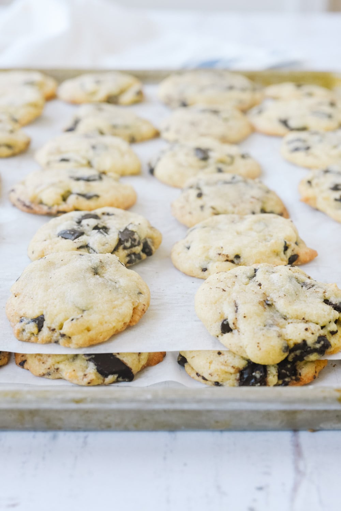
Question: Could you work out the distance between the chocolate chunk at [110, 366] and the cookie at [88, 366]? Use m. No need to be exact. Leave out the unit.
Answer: 0.01

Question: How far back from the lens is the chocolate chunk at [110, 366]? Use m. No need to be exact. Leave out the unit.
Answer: 0.39

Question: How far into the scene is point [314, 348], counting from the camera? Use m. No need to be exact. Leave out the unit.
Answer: 0.39

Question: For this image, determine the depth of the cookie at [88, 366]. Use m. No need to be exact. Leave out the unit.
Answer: 0.39

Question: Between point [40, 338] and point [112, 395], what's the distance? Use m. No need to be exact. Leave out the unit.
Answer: 0.06

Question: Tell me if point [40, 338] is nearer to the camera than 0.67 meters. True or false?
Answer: true

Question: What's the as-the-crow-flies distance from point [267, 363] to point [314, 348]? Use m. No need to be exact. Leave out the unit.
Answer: 0.03

